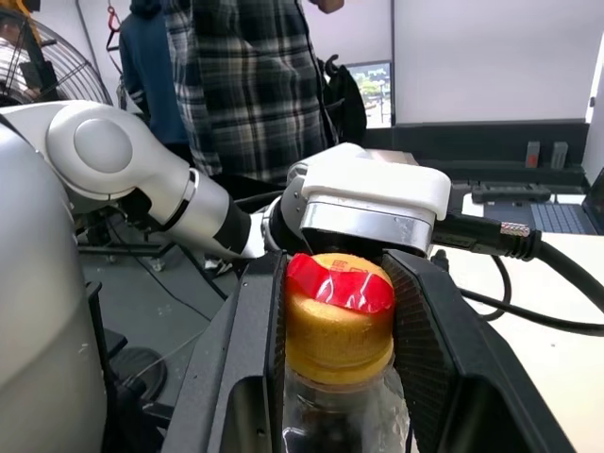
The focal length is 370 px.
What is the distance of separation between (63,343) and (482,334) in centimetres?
30.2

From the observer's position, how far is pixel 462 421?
0.206ft

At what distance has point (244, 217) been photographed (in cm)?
33.3

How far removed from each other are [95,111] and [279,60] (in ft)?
1.65

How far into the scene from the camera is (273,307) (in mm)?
69

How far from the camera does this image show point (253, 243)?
1.092 ft

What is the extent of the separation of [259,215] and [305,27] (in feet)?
1.80

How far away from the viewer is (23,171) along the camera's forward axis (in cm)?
23.5

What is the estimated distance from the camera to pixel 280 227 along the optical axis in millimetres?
277

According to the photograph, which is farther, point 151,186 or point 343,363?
point 151,186

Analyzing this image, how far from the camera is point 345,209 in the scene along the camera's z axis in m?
0.11

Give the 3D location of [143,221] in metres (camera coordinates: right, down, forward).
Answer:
(-0.130, -0.004, 0.303)

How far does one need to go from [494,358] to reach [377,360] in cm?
3.2

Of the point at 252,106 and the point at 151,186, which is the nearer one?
the point at 151,186

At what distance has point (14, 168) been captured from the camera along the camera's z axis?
0.755 ft

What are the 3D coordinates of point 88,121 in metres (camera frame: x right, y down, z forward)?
(-0.152, -0.075, 0.258)

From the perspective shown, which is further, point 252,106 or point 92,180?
point 252,106

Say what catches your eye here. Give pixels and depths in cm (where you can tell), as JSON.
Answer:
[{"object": "fan", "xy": [33, 67]}, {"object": "checked shirt", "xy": [245, 85], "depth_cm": 69.1}]
